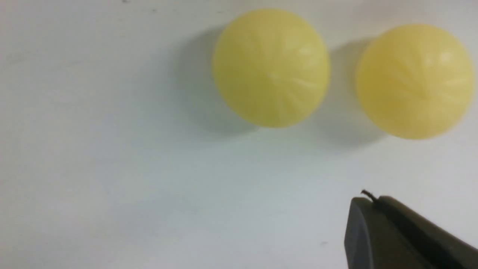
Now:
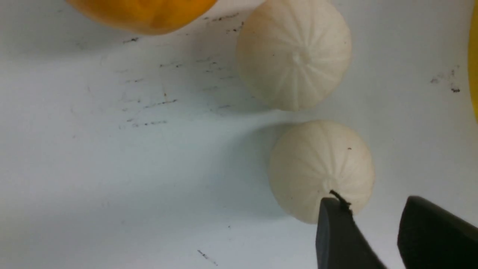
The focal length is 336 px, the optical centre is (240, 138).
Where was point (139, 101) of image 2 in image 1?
out of view
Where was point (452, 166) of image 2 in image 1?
out of view
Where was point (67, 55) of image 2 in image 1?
out of view
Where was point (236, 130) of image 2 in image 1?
out of view
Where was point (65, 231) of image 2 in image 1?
out of view
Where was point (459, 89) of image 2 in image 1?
out of view
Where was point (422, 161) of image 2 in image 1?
out of view
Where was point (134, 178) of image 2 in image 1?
out of view
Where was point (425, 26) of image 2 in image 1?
out of view
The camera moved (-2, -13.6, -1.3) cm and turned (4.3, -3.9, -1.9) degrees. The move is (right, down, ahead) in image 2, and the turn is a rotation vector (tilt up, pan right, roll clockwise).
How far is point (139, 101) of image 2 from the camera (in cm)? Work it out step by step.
Same point in image 1: out of view, so can't triangulate
Depth ~ 17.7 cm
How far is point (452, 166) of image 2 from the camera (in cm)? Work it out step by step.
Same point in image 1: out of view, so can't triangulate
Depth ~ 18.4 cm
